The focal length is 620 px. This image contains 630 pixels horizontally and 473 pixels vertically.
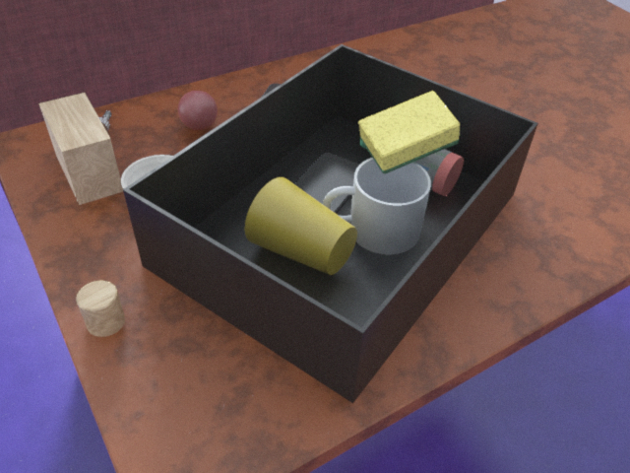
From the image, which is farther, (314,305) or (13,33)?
(13,33)

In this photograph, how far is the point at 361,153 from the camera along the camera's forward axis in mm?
903

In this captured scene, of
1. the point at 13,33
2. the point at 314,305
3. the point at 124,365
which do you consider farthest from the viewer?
the point at 13,33

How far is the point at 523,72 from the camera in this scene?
42.65 inches

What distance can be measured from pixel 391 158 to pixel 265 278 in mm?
236

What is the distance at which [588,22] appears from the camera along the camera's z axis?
122.9cm

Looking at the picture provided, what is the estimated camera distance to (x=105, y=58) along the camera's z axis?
1.162 m

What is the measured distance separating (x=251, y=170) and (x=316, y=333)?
0.319 meters

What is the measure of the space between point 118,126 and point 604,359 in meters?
1.473

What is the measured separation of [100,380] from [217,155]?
0.946 ft

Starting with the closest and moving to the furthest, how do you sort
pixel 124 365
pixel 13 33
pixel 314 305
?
pixel 314 305 < pixel 124 365 < pixel 13 33

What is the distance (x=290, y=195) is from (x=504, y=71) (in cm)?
57.4

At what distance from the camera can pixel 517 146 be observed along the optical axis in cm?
73.3

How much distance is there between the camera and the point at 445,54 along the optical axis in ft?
3.663

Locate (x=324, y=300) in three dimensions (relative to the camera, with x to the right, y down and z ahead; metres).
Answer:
(0.011, 0.072, 0.711)

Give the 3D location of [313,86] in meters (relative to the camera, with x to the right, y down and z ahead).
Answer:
(-0.002, -0.209, 0.869)

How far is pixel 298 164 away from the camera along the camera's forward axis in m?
0.881

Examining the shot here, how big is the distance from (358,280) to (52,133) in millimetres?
419

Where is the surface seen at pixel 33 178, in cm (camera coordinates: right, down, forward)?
(-37.3, -7.7, 84.6)

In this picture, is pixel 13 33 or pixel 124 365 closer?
pixel 124 365

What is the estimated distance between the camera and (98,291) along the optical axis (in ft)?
2.150

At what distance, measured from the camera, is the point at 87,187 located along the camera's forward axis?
802 millimetres
